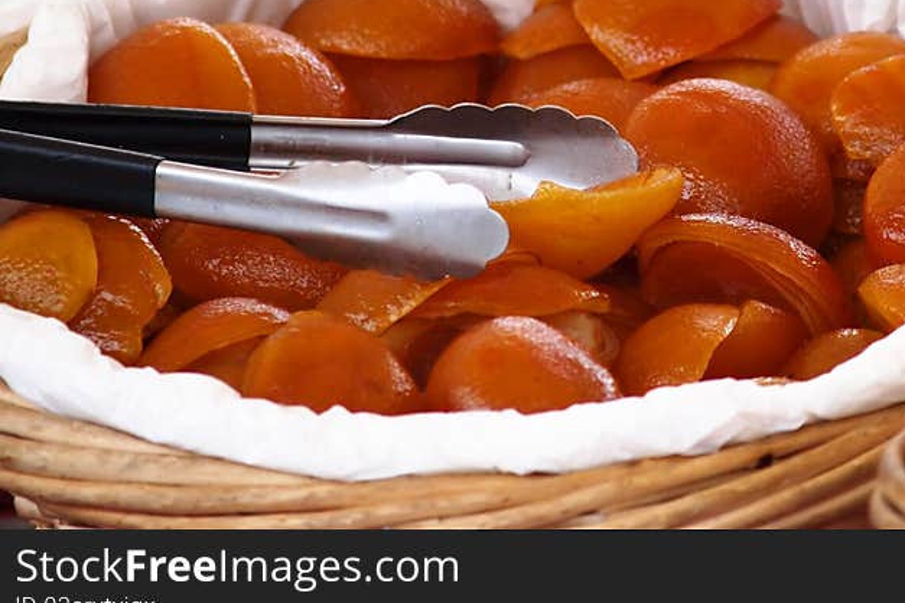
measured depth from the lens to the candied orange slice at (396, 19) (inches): 36.9
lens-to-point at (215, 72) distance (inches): 35.2
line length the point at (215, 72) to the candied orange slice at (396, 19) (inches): 2.9
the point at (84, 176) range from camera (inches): 32.2
